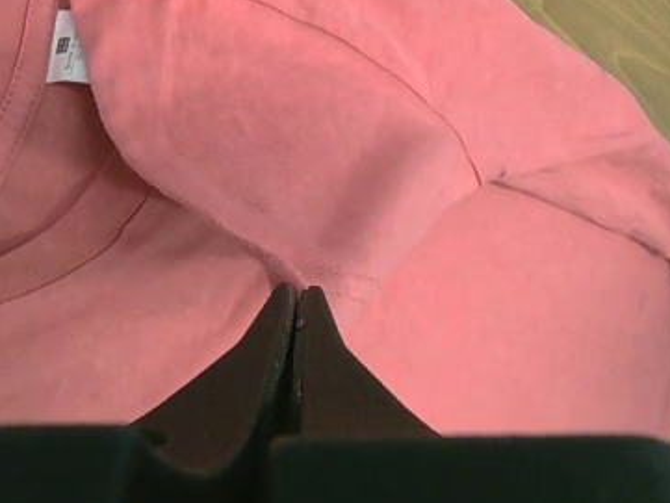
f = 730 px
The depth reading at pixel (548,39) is 40.7 centimetres.
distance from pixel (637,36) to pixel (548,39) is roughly 15.4 centimetres
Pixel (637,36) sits 51.9 centimetres from the camera.
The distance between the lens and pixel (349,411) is 8.5 centimetres.
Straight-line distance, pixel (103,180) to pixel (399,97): 13.9 centimetres.
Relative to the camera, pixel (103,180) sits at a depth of 25.8 centimetres.
